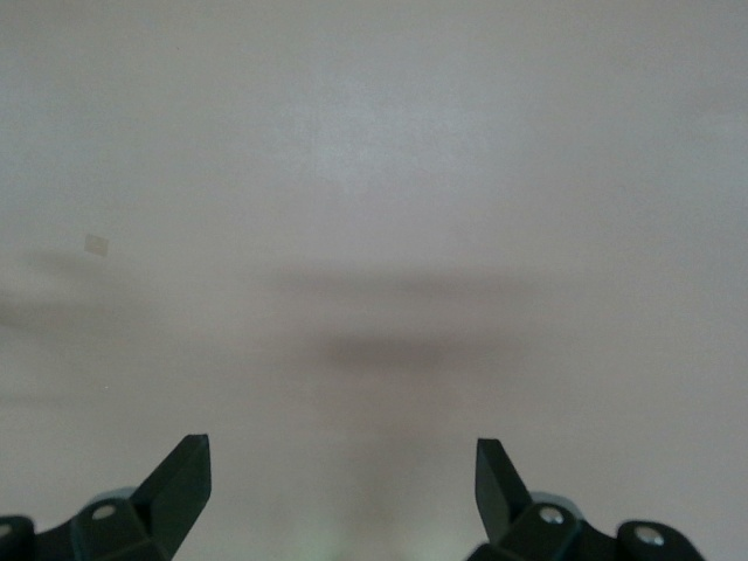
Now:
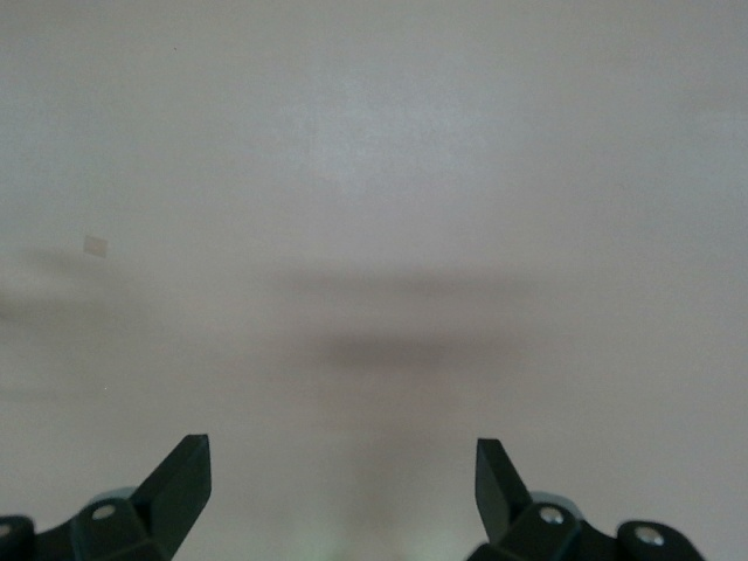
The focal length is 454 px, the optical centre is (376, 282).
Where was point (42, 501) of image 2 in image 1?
[42, 502]
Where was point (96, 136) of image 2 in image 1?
[97, 135]
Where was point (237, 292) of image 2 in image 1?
[238, 292]
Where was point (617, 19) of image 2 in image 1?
[619, 21]
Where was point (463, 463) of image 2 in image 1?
[463, 463]
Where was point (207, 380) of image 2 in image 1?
[207, 380]
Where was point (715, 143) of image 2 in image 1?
[716, 144]
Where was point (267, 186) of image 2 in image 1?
[268, 186]
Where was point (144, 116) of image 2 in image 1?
[146, 115]
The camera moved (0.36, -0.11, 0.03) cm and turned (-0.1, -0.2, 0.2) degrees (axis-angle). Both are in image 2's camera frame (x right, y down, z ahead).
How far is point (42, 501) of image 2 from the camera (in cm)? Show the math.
Same point in image 1: (42, 502)
Lens distortion: small
Corrected for the turn = (42, 502) rotated by (0.1, 0.2, -0.2) degrees = (45, 502)
Disparity in x = 45 - 42 = 3 px, too small to triangulate
Depth: about 63.3 cm
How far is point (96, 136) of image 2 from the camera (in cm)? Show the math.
Same point in image 1: (97, 135)
Lens distortion: small
Corrected for the turn = (97, 135) rotated by (0.1, 0.2, -0.2) degrees = (99, 135)
Disparity in x = 99 - 96 = 3 px, too small to triangulate
Depth: about 54.7 cm
